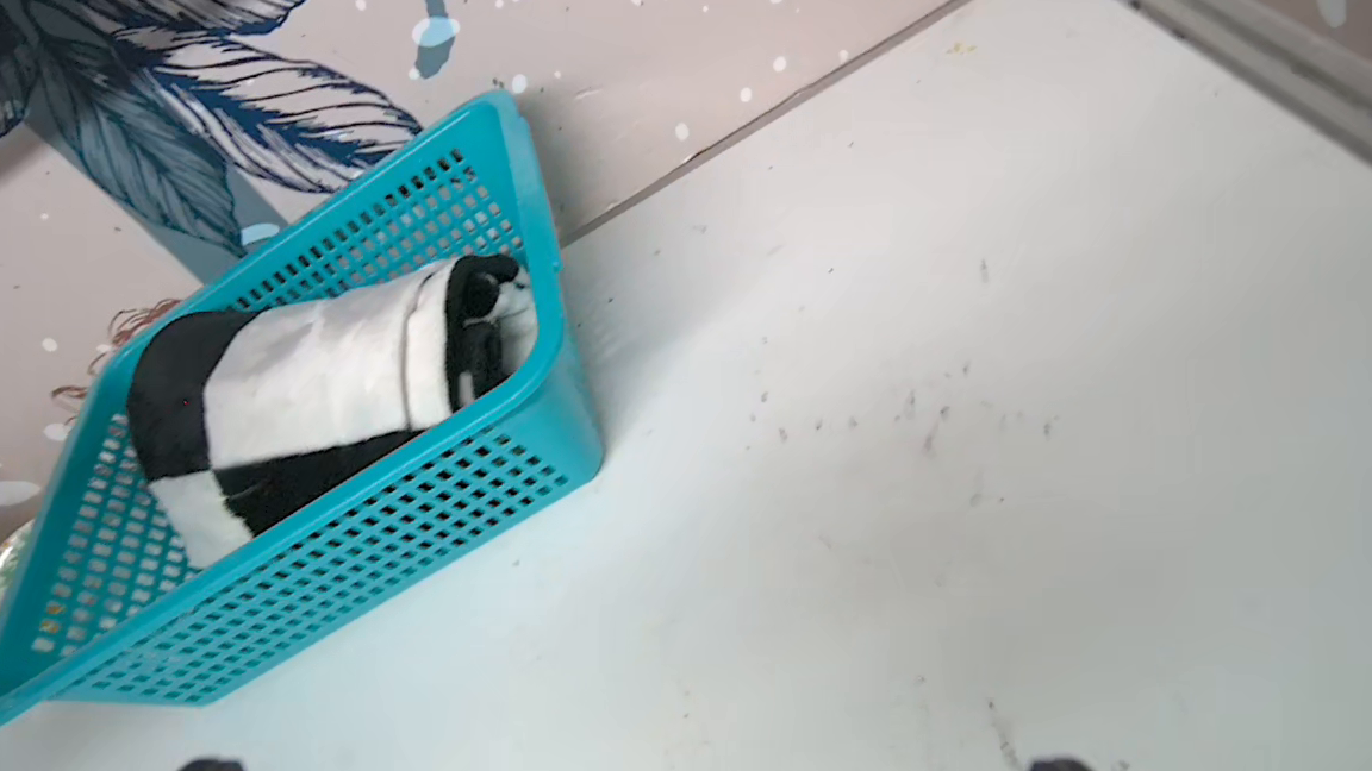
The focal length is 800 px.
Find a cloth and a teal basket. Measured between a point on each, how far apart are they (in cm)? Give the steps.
Cloth: pixel (278, 396), depth ≈ 42.5 cm
Teal basket: pixel (174, 625), depth ≈ 40.1 cm
Difference across the image ≈ 11.3 cm
Depth difference = 42.5 - 40.1 = 2.4 cm
Straight-line distance = √(difference across the image² + depth difference²) = √(11.3² + 2.4²) = 11.6 cm
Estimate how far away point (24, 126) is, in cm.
54.1
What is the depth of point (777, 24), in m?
0.54
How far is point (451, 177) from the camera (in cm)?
53.1
